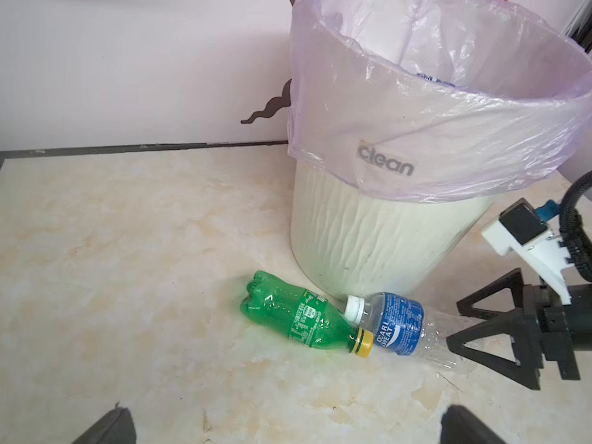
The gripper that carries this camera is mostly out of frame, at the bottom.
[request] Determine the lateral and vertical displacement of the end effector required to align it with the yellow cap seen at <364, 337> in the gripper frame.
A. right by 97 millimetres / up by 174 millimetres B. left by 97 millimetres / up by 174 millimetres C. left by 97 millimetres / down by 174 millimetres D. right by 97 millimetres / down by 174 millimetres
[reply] D. right by 97 millimetres / down by 174 millimetres
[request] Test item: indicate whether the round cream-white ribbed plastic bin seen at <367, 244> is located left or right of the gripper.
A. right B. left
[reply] A. right
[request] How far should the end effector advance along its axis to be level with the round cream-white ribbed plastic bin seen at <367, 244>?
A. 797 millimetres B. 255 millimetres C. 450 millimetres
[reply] B. 255 millimetres
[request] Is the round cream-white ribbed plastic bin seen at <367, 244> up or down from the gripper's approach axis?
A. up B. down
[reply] B. down
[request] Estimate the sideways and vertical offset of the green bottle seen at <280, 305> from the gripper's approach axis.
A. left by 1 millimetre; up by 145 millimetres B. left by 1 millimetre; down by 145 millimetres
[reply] B. left by 1 millimetre; down by 145 millimetres
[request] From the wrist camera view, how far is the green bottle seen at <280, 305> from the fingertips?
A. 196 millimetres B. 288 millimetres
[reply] B. 288 millimetres
